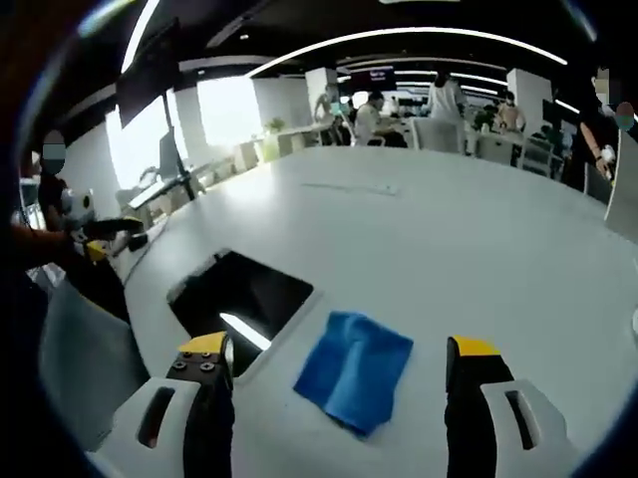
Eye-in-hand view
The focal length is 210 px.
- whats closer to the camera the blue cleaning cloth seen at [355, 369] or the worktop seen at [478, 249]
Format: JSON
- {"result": "blue cleaning cloth"}
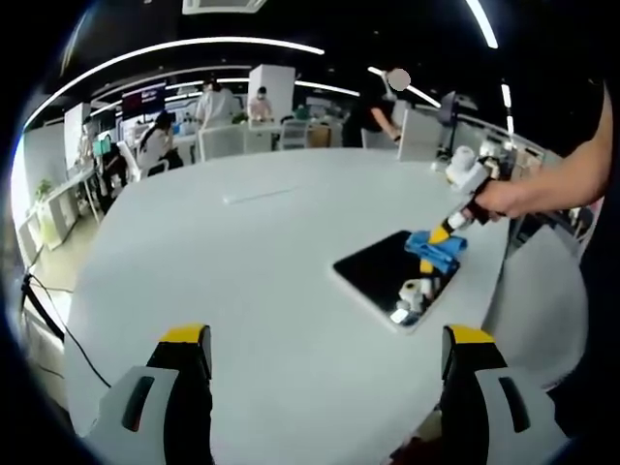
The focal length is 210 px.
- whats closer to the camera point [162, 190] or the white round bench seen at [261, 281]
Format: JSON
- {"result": "white round bench seen at [261, 281]"}
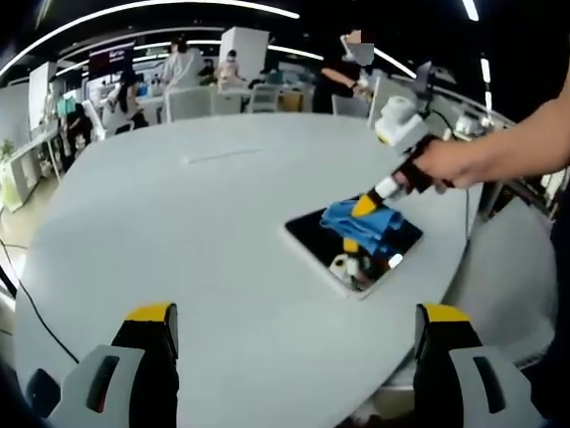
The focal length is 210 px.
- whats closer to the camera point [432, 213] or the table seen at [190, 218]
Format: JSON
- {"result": "table seen at [190, 218]"}
